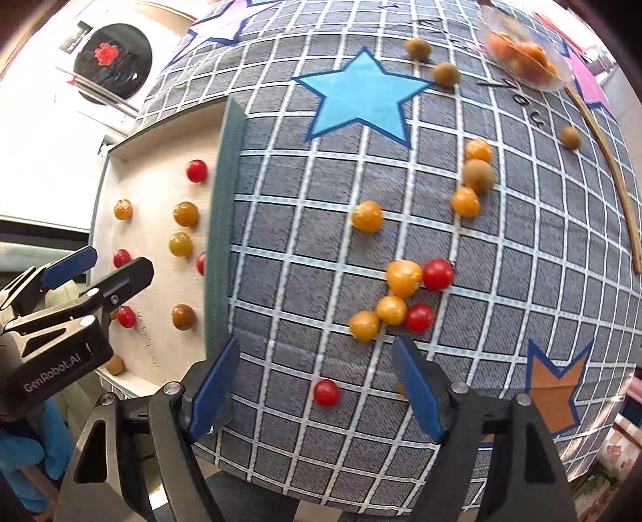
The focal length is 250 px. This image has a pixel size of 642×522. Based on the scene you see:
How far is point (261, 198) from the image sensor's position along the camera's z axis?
0.192 meters

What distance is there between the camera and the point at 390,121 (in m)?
0.169

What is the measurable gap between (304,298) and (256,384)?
8.6cm

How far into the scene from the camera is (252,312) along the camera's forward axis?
190 millimetres

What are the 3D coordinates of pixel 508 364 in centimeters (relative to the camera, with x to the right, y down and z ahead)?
(15.4, 7.2, 14.1)

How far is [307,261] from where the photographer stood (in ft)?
0.593

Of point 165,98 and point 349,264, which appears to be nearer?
point 349,264

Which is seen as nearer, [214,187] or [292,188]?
[214,187]

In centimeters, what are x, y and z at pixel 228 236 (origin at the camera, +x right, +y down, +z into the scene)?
(-7.0, -3.0, 19.2)

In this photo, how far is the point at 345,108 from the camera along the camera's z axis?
17.8 cm

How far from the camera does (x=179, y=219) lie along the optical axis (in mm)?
189

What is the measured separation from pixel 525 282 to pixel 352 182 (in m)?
0.160

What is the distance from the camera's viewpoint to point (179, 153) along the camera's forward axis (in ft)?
0.706

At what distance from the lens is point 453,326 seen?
0.155 m

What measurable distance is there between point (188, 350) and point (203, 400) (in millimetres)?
161

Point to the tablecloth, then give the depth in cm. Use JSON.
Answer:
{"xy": [462, 361], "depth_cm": 15.1}

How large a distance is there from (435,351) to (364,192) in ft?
0.419

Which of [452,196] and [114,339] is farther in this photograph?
[114,339]
